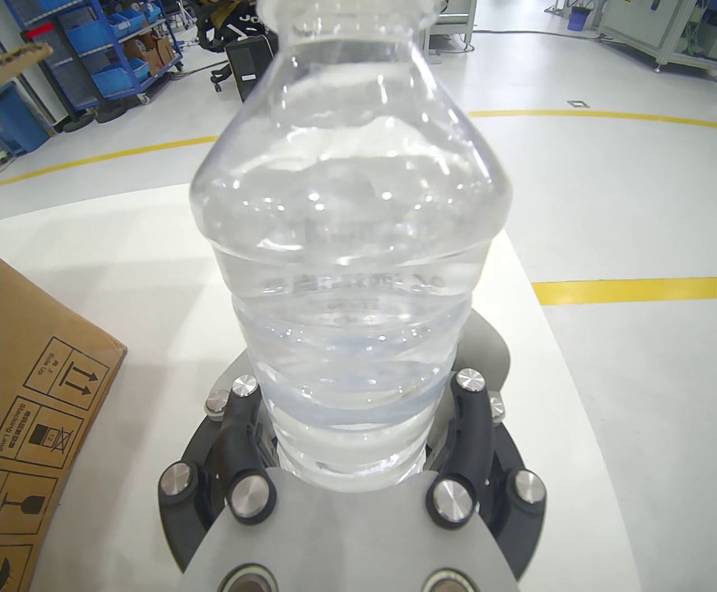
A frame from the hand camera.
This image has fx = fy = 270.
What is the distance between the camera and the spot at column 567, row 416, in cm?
Roughly 15.6 cm.
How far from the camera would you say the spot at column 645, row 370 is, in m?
Roughly 0.697 m.
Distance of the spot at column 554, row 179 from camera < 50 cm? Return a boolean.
False
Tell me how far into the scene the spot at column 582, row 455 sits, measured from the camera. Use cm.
Roughly 14.4 cm.
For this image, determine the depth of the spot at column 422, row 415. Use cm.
Roughly 8.4 cm.
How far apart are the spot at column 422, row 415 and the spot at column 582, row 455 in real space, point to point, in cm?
Roughly 13.4 cm.
